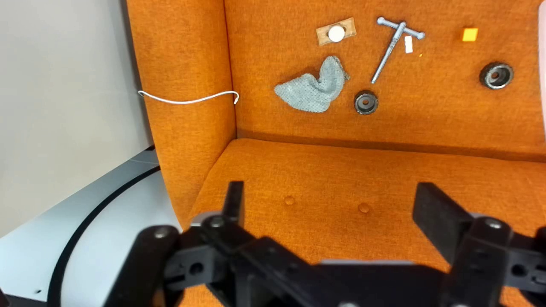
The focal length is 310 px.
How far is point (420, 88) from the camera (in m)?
0.790
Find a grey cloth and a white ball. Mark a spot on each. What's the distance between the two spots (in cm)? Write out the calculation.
Grey cloth: pixel (313, 87), depth ~ 80.2 cm
White ball: pixel (336, 33), depth ~ 78.2 cm
Offset across the image ~ 14.3 cm
Depth offset = 80.2 - 78.2 = 2.0 cm
Straight-line distance = sqrt(offset across the image**2 + depth offset**2) = sqrt(14.3**2 + 2.0**2) = 14.4 cm
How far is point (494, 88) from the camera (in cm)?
72.6
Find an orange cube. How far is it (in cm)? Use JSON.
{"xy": [469, 35], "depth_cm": 69.5}
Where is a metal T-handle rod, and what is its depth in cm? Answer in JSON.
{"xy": [389, 50], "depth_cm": 76.9}
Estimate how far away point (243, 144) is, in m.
0.945
